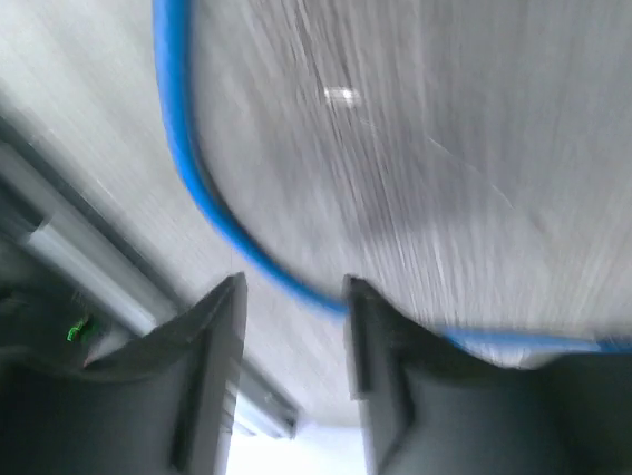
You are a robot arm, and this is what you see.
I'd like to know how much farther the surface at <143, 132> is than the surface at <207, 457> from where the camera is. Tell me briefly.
Around 4.8cm, I think.
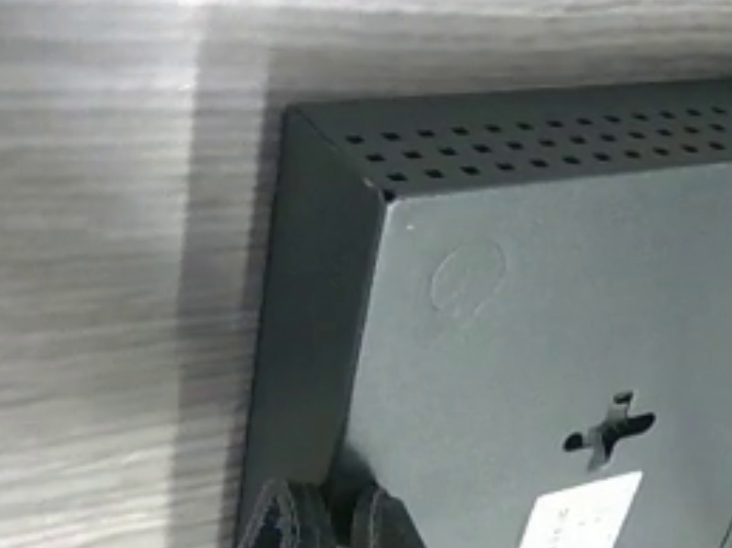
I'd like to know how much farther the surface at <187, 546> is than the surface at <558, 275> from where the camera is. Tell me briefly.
Around 2.8cm, I think.
